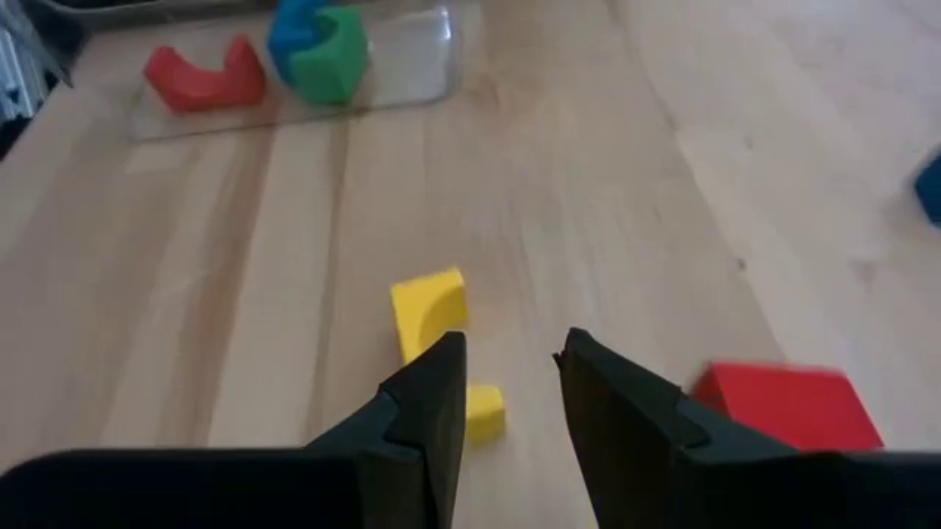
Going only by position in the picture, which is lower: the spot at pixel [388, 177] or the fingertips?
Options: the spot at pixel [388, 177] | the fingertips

the fingertips

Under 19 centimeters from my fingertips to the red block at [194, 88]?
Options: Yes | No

No

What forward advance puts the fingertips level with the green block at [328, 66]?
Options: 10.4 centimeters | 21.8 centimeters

21.8 centimeters

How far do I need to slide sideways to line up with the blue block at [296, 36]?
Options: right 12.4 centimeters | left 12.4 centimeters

left 12.4 centimeters

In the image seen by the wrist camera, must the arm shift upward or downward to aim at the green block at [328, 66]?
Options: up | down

up

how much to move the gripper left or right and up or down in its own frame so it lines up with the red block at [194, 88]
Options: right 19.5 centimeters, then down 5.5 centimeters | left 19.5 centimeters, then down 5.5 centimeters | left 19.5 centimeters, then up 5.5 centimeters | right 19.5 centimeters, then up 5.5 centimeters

left 19.5 centimeters, then up 5.5 centimeters

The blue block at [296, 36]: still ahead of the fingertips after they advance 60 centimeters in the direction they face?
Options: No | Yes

No

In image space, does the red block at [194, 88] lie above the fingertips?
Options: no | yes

yes

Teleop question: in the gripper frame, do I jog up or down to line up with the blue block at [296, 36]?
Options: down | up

up

